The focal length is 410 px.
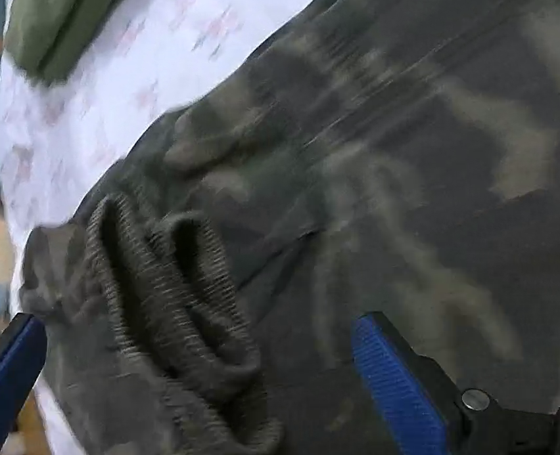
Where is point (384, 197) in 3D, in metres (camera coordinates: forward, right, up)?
(0.200, 0.053, 0.014)

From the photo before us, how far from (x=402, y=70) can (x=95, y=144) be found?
33.0 cm

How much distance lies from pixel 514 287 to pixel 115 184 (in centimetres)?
31.2

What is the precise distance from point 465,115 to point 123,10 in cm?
38.5

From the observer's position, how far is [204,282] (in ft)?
0.85

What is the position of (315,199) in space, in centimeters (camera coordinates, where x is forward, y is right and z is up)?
(22.2, 1.9, 1.5)

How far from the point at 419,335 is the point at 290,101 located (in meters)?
0.15

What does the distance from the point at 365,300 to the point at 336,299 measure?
0.65 inches

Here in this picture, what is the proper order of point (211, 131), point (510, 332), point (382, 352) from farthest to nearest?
point (211, 131) → point (510, 332) → point (382, 352)

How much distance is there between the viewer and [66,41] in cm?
39.4

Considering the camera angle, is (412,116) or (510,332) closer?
(510,332)

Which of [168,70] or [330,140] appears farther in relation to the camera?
[168,70]

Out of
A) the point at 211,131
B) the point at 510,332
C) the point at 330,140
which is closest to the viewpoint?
the point at 510,332

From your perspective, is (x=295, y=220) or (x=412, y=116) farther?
(x=295, y=220)

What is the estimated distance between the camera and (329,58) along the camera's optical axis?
0.23m

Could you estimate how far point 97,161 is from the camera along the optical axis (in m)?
0.39

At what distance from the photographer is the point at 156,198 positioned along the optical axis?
0.30 metres

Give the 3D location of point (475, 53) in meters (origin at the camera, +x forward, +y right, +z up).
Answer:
(0.166, 0.098, 0.080)

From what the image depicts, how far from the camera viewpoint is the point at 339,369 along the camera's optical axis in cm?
20.8

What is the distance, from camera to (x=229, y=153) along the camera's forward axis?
0.875 ft

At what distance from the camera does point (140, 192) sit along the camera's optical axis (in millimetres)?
312

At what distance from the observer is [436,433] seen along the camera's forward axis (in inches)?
2.84

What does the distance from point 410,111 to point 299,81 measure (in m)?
0.08
